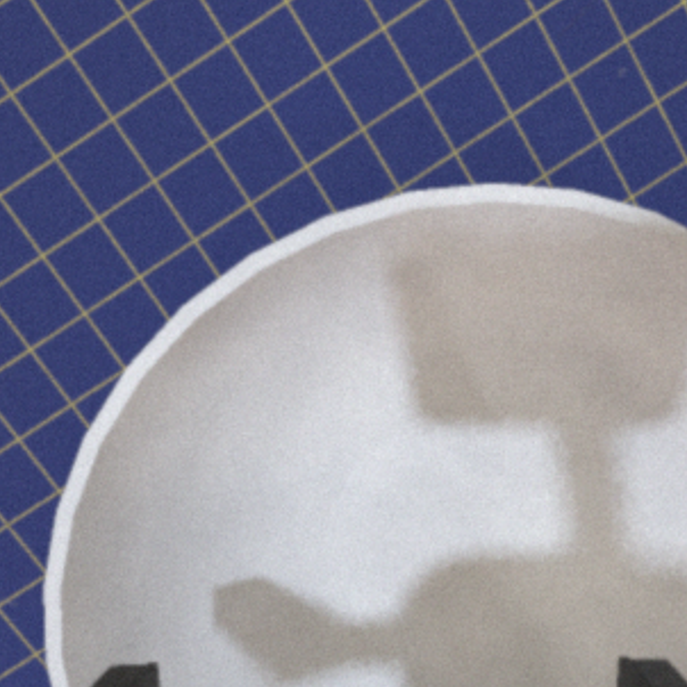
- Should the TCP slide left or right to align with the bowl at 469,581? Use a full sentence.
- For alignment with the bowl, the direction of travel is right.
- Along the gripper frame's vertical axis, how far is the point at 569,87 from where the gripper points? No need to be exact. Use a full sentence.
- The up/down move of the end effector in its own frame that lines it up with the point at 569,87 is 0.13 metres up.
- Which side would I find the point at 569,87 on relative to my fingers, left or right? Use a full sentence.
- Compared with the jaws, the point at 569,87 is off to the right.
- Would the gripper still be short of the bowl after advancing 0.12 metres in the direction it points? True or false?
- False
